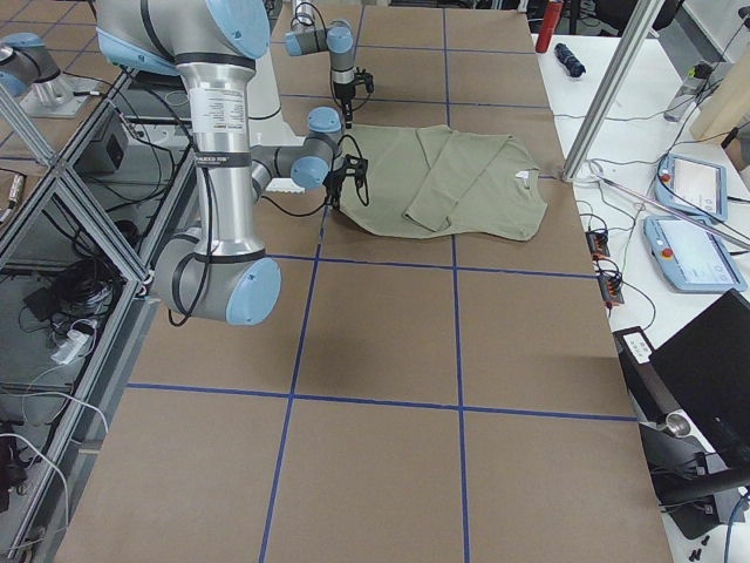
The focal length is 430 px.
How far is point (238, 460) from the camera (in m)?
0.942
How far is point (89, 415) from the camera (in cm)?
182.3
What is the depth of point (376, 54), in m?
1.909
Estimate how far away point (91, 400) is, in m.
1.824
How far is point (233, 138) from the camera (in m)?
0.659
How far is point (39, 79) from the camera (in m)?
1.599
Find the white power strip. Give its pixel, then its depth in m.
(70, 348), 1.859 m
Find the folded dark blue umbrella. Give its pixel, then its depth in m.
(574, 67), 1.977 m
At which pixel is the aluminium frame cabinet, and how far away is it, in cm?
(88, 249), 210.2 cm
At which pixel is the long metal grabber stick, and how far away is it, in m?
(690, 218), 1.430 m
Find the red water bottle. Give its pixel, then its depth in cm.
(550, 20), 199.5 cm
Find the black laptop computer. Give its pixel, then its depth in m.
(704, 365), 0.876 m
